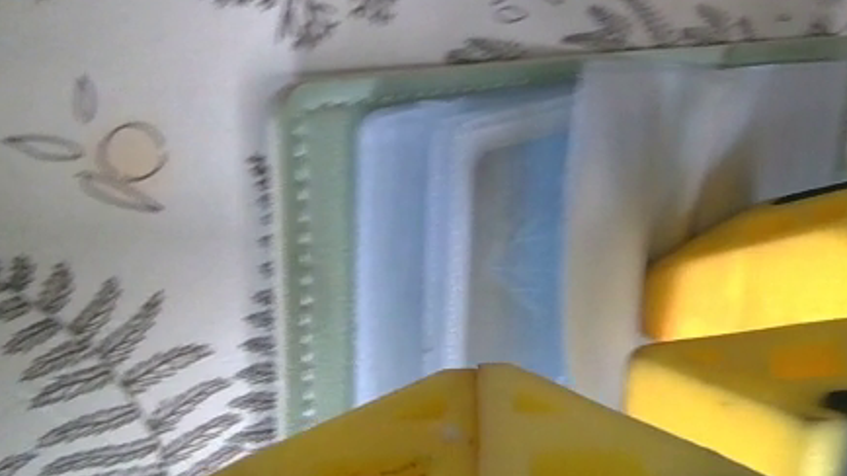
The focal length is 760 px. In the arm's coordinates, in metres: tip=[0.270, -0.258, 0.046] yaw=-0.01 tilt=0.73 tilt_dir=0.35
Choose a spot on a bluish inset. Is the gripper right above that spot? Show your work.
Bluish inset: at (518, 225)
Going straight down, the gripper lands at: (351, 321)
Error right in the image ≈ 0.032 m
Error up in the image ≈ 0.009 m
Image right, in the arm's axes = (cos(yaw), sin(yaw)) = (cos(-0.01), sin(-0.01)) = (1.000, -0.010)
Image up, in the arm's axes = (-sin(yaw), cos(yaw)) = (0.010, 1.000)
Move = error right × image right + error up × image up = 0.032 × (1.000, -0.010) + 0.009 × (0.010, 1.000) = (0.032, 0.009) m
New position = tip + move = (0.270, -0.258) + (0.032, 0.009) = (0.302, -0.249) m
Distance to move = √(0.032² + 0.009²) = 0.033 m
Lined up (within 0.02 m)? 0.033 ≥ 0.02, so no
